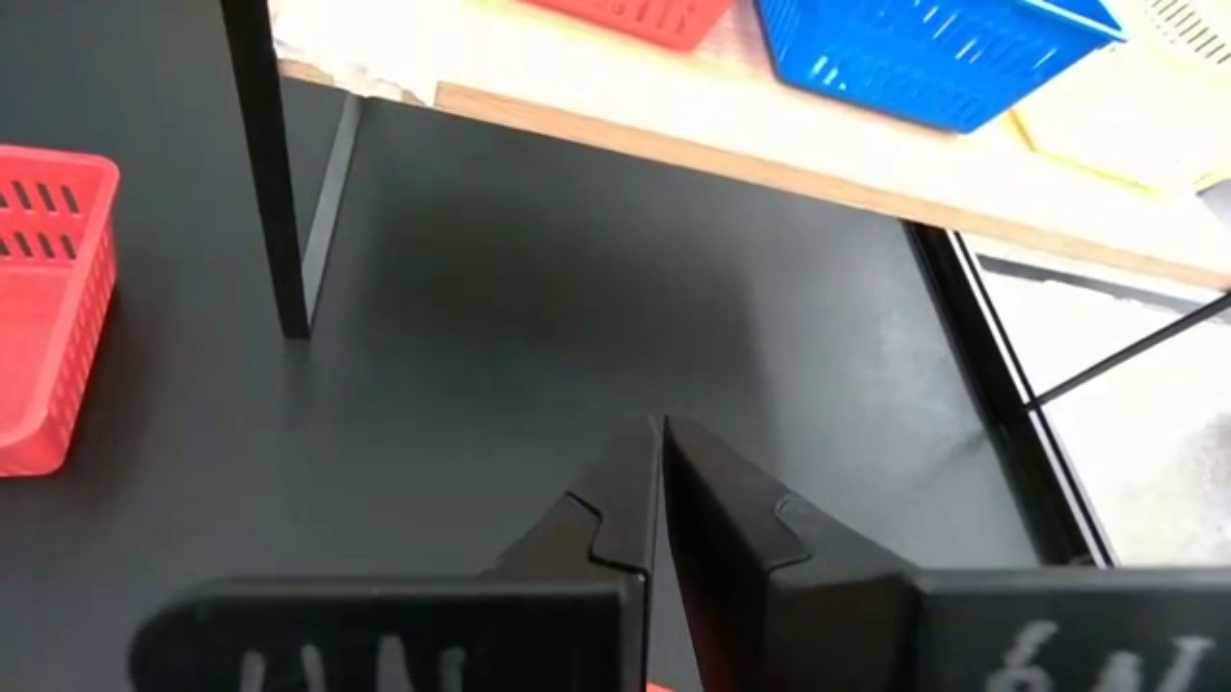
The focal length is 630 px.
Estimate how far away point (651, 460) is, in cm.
8.5
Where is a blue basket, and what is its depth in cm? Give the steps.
Location: (933, 60)
Edge pixels: (776, 66), (1068, 66)
Size in the image = 1068 - 776 = 292 px
Actual size ≈ 10.1 cm
Depth = focal length · actual size / size in the image = 630 · 10.1 / 292 = 21.8 cm
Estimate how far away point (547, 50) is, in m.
0.195
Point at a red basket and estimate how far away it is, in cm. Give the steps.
Location: (58, 185)
Edge pixels: (59, 152), (59, 466)
Size in the image = 466 - 152 = 314 px
Actual size ≈ 11.2 cm
Depth = focal length · actual size / size in the image = 630 · 11.2 / 314 = 22.5 cm
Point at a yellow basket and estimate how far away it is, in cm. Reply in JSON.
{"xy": [1130, 116], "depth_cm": 25.7}
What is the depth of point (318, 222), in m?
0.315
